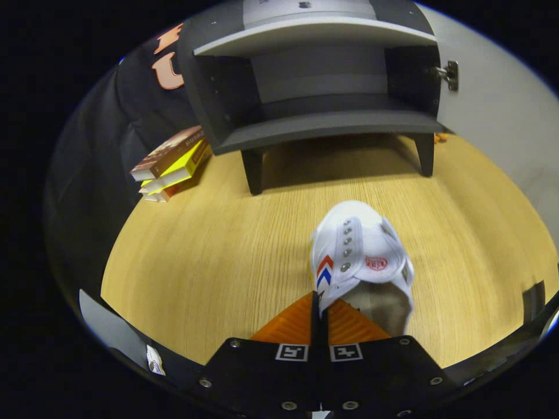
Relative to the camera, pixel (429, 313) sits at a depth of 12 cm.
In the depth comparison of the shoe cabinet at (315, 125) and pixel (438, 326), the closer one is pixel (438, 326).
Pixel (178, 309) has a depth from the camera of 21 cm.
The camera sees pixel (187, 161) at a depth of 39 cm.
